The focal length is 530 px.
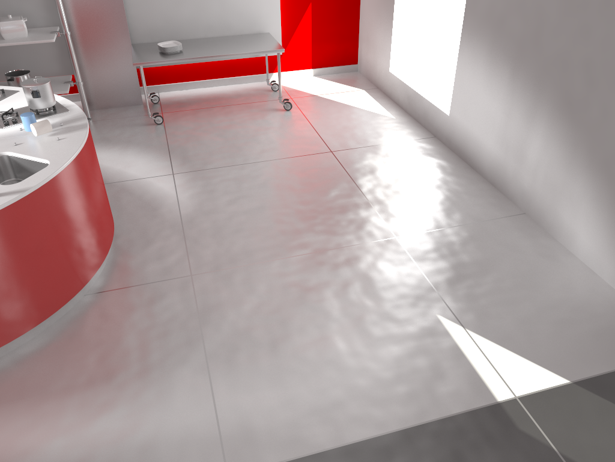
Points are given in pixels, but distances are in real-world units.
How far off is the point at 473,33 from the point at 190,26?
3.15 meters

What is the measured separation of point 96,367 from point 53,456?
534mm

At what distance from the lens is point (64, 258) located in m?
3.15

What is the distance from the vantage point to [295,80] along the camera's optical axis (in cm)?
684

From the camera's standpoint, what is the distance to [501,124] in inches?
169

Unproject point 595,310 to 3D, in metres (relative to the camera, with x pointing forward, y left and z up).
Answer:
(3.27, -1.77, -0.49)

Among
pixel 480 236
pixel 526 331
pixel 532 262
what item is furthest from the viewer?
pixel 480 236

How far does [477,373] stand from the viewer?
2.88m

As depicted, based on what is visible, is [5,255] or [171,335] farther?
[171,335]

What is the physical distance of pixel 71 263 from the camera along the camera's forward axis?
10.6 ft

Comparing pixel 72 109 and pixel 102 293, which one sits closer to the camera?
pixel 102 293

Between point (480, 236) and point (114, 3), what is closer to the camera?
point (480, 236)

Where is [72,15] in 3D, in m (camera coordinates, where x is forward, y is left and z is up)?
(5.51, 2.43, 2.22)

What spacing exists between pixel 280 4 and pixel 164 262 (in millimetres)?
4020

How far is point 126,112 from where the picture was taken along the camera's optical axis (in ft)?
19.7

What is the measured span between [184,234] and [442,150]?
261 cm

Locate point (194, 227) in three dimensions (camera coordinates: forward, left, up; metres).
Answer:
(4.08, 0.87, 0.03)

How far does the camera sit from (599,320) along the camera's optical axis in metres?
3.20

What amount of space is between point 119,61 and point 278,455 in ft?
16.0

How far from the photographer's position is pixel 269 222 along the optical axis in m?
4.13

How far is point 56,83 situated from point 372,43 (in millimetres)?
3621

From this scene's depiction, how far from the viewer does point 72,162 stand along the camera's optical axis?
3128 mm

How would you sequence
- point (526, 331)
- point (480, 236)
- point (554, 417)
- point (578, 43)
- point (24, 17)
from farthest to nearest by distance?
point (24, 17) → point (480, 236) → point (578, 43) → point (526, 331) → point (554, 417)
